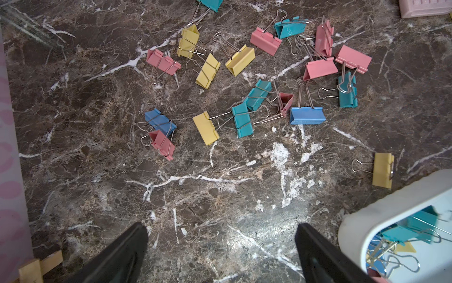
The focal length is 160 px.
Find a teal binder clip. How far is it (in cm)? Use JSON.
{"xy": [288, 27], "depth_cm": 27.0}
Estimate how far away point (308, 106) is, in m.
0.278
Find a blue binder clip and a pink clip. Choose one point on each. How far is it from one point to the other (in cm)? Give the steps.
Blue binder clip: at (156, 118), depth ≈ 27.6 cm
Pink clip: at (355, 59), depth ≈ 26.3 cm
Difference across the image ≈ 34.8 cm
Depth difference = 27.6 − 26.3 = 1.3 cm
Total distance = √(difference across the image² + depth difference²) = √(34.8² + 1.3²) = 34.8 cm
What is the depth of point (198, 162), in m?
0.282
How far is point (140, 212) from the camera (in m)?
0.281
